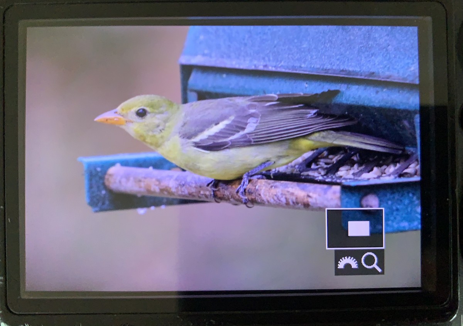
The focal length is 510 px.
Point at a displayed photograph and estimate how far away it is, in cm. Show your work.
Position in the image: (222, 159)
Opposite edges: (27, 159), (419, 156)
Size in pixels = sqrt((419 - 27)**2 + (159 - 156)**2) = 392 px
Actual size ~ 6.6 cm
Distance = focal length * actual size / size in pixels = 510 * 6.6 / 392 = 8.6 cm
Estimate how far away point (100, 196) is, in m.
0.09
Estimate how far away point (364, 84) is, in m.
0.08
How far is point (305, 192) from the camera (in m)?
0.08
